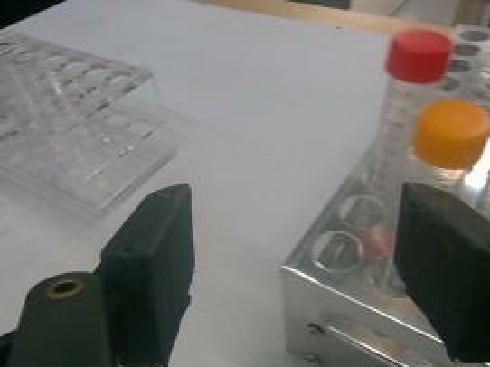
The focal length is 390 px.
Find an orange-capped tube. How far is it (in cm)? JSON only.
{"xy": [452, 134], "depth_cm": 10.8}
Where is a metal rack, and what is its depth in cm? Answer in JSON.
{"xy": [389, 317], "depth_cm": 13.4}
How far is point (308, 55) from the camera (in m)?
0.414
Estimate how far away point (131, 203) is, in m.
0.280
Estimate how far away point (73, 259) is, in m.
0.249
